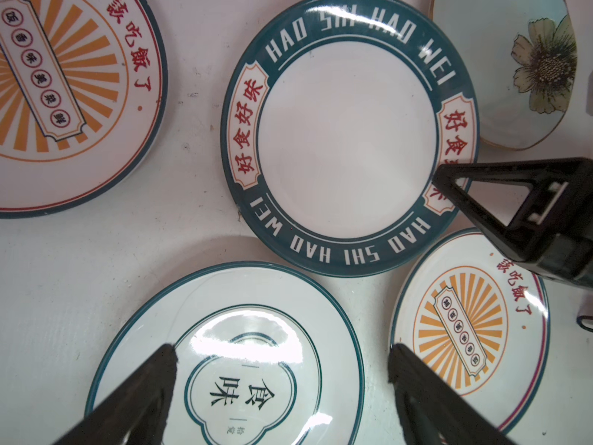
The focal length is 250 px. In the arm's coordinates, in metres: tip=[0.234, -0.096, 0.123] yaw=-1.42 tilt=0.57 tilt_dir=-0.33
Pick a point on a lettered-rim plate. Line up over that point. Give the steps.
Lettered-rim plate: pixel (358, 257)
Spot straight below the gripper: (244, 294)
Gap right in the picture ≈ 0.092 m
Gap up in the picture ≈ 0.025 m
Picture right, in the arm's axes = (cos(yaw), sin(yaw)) = (cos(-1.42), sin(-1.42)) = (0.150, -0.989)
Picture up, in the arm's axes = (-sin(yaw), cos(yaw)) = (0.989, 0.150)
Move = gap right × picture right + gap up × picture up = 0.092 × (0.150, -0.989) + 0.025 × (0.989, 0.150) = (0.039, -0.087) m
Target = tip + move = (0.234, -0.096) + (0.039, -0.087) = (0.273, -0.183) m
Distance to move = √(0.039² + (-0.087)²) = 0.095 m
Lined up already (within 0.02 m)? 0.095 ≥ 0.02, so no
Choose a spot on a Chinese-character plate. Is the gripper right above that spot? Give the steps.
Chinese-character plate: pixel (269, 383)
Spot straight below the gripper: (244, 294)
Gap right in the picture ≈ 0.022 m
Gap up in the picture ≈ -0.071 m
Picture right, in the arm's axes = (cos(yaw), sin(yaw)) = (cos(-1.42), sin(-1.42)) = (0.150, -0.989)
Picture up, in the arm's axes = (-sin(yaw), cos(yaw)) = (0.989, 0.150)
Move = gap right × picture right + gap up × picture up = 0.022 × (0.150, -0.989) + (-0.071) × (0.989, 0.150) = (-0.067, -0.032) m
Target = tip + move = (0.234, -0.096) + (-0.067, -0.032) = (0.167, -0.128) m
Distance to move = √((-0.067)² + (-0.032)²) = 0.074 m
Lined up (within 0.02 m)? 0.074 ≥ 0.02, so no
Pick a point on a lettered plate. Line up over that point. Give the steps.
Lettered plate: pixel (350, 108)
Spot straight below the gripper: (244, 294)
Gap right in the picture ≈ 0.087 m
Gap up in the picture ≈ 0.141 m
Picture right, in the arm's axes = (cos(yaw), sin(yaw)) = (cos(-1.42), sin(-1.42)) = (0.150, -0.989)
Picture up, in the arm's axes = (-sin(yaw), cos(yaw)) = (0.989, 0.150)
Move = gap right × picture right + gap up × picture up = 0.087 × (0.150, -0.989) + 0.141 × (0.989, 0.150) = (0.152, -0.065) m
Target = tip + move = (0.234, -0.096) + (0.152, -0.065) = (0.386, -0.161) m
Distance to move = √(0.152² + (-0.065)²) = 0.165 m
Lined up already (within 0.02 m)? 0.165 ≥ 0.02, so no
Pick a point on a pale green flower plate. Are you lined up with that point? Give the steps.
Pale green flower plate: pixel (513, 40)
Spot straight below the gripper: (244, 294)
Gap right in the picture ≈ 0.298 m
Gap up in the picture ≈ 0.242 m
Picture right, in the arm's axes = (cos(yaw), sin(yaw)) = (cos(-1.42), sin(-1.42)) = (0.150, -0.989)
Picture up, in the arm's axes = (-sin(yaw), cos(yaw)) = (0.989, 0.150)
Move = gap right × picture right + gap up × picture up = 0.298 × (0.150, -0.989) + 0.242 × (0.989, 0.150) = (0.284, -0.258) m
Target = tip + move = (0.234, -0.096) + (0.284, -0.258) = (0.518, -0.354) m
Distance to move = √(0.284² + (-0.258)²) = 0.384 m
Lined up (within 0.02 m)? 0.384 ≥ 0.02, so no
